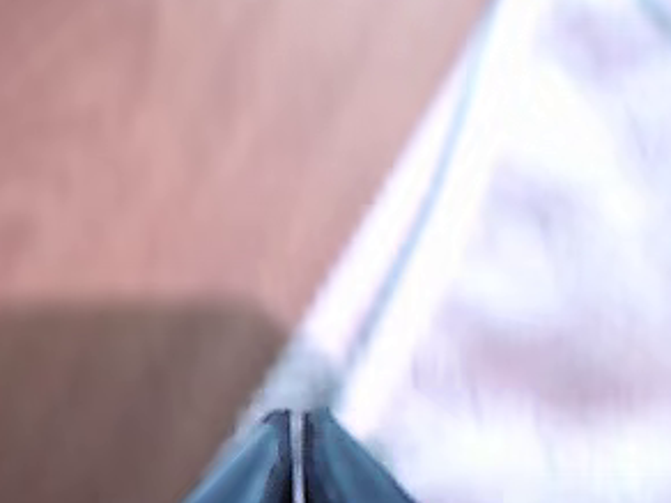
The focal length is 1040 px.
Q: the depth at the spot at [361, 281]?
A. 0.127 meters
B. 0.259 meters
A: B. 0.259 meters
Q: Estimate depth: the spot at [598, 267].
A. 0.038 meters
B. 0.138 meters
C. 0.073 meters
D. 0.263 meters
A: D. 0.263 meters
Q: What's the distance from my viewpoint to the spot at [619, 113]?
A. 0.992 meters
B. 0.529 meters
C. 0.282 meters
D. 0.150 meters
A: C. 0.282 meters
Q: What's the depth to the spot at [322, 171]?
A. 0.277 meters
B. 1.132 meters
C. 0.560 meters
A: A. 0.277 meters
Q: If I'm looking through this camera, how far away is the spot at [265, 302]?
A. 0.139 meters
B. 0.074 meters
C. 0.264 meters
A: C. 0.264 meters
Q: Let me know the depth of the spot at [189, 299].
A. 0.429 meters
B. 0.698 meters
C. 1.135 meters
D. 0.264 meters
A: D. 0.264 meters
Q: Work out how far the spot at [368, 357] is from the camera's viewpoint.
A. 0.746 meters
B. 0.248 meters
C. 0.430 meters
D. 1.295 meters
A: B. 0.248 meters
